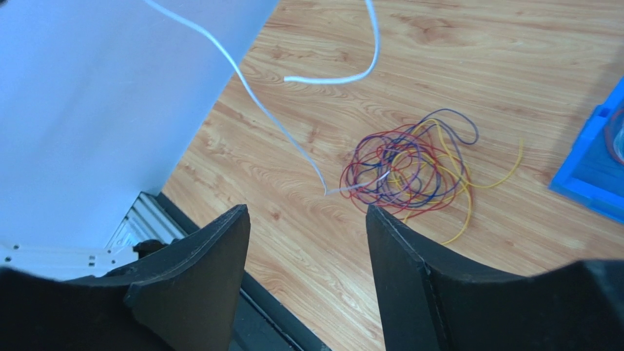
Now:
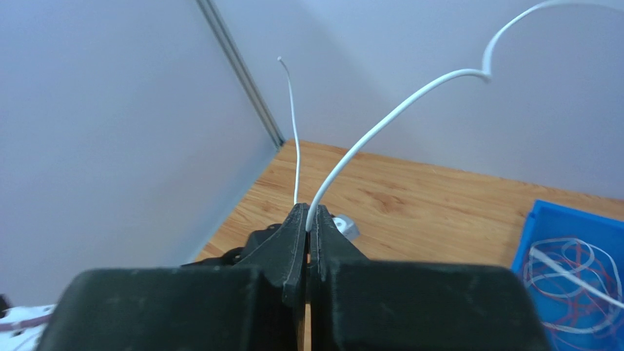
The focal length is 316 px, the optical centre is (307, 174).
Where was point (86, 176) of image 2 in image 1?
[44, 21]
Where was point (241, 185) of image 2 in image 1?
[249, 31]
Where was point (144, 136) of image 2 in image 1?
out of view
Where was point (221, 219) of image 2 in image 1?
[231, 74]
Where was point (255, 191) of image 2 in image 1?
[264, 36]
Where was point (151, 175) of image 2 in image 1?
[129, 19]
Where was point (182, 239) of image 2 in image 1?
[189, 98]
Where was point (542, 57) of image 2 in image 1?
out of view
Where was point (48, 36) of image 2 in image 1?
out of view
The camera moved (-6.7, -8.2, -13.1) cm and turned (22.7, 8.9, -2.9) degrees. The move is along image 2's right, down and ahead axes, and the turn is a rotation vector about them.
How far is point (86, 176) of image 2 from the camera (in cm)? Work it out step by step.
Match in image 1: (44, 21)
Lens distortion: small
Without the rotation = (44, 21) rotated by (-22.7, -8.9, 2.9) degrees = (-6, 132)
Parallax in x = -6 - 86 = -92 px
Pixels from centre = -6 - 307 = -313 px
Depth = (focal length * move right - pixels from centre * move ahead) / parallax = (316 * (-6.7) - (-313) * (-13.1)) / (-92) = (-2117.2 - 4100.3) / (-92) = -6217.5 / (-92) = 67.6 cm
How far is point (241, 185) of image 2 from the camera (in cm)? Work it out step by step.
Match in image 1: (249, 31)
Lens distortion: small
Without the rotation = (249, 31) rotated by (-22.7, -8.9, 2.9) degrees = (208, 159)
Parallax in x = 208 - 241 = -33 px
Pixels from centre = 208 - 307 = -99 px
Depth = (focal length * move right - pixels from centre * move ahead) / parallax = (316 * (-6.7) - (-99) * (-13.1)) / (-33) = (-2117.2 - 1296.9) / (-33) = -3414.1 / (-33) = 103.5 cm
